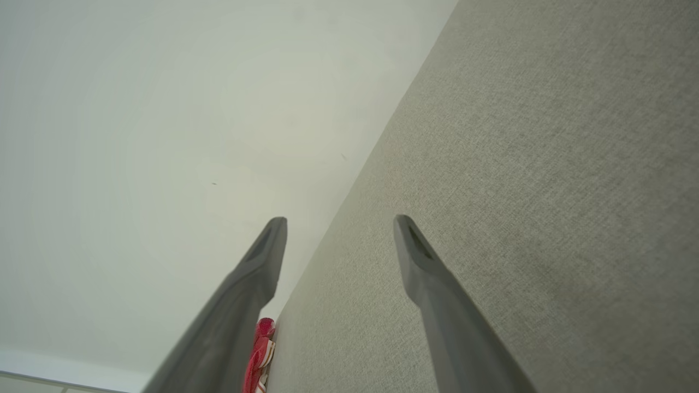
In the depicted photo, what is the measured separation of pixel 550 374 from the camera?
123 millimetres

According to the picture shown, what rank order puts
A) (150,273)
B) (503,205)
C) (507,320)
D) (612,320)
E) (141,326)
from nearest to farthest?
(612,320) → (507,320) → (503,205) → (150,273) → (141,326)

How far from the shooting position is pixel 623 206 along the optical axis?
0.382 feet

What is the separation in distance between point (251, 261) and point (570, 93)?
7.61 inches

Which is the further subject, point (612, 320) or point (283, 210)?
point (283, 210)

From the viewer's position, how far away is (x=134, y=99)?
1.726 ft

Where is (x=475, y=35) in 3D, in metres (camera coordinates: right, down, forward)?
(0.125, -0.184, 0.263)

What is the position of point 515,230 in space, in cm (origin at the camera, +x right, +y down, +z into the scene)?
(9.7, 0.8, 15.8)

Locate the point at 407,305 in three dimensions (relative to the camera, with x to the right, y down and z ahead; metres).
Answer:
(0.046, 0.072, 0.219)

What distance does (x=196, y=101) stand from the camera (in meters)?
0.538

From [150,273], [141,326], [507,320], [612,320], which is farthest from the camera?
[141,326]

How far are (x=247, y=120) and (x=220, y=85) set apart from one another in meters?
0.080

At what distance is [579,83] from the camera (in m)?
0.149

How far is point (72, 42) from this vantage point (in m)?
0.462

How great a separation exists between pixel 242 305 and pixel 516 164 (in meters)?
0.177

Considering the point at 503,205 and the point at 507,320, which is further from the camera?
the point at 503,205

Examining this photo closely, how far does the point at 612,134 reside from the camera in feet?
0.418

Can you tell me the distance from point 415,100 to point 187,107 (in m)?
0.471

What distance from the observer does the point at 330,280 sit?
1.274ft

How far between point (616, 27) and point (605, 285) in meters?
0.141

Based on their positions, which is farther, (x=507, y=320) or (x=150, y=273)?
(x=150, y=273)

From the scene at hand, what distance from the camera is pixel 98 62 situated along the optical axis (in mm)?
484

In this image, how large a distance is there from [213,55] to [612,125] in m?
0.599
